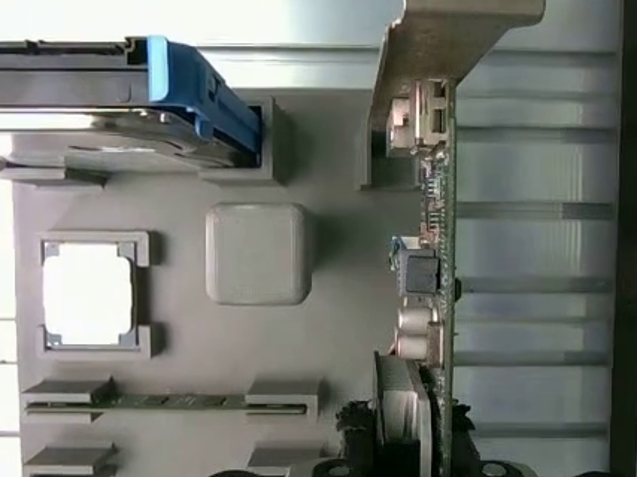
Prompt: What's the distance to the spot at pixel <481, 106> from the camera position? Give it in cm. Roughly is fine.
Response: Roughly 30 cm from the viewpoint.

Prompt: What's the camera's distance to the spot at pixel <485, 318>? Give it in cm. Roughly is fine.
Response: The depth is 31 cm.

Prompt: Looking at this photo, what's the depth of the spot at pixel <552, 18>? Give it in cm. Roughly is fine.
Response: Depth: 30 cm.

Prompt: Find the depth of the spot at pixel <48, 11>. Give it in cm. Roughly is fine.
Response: 32 cm.

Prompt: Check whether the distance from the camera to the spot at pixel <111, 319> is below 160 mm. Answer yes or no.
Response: No.

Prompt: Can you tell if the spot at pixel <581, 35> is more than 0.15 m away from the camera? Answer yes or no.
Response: Yes.

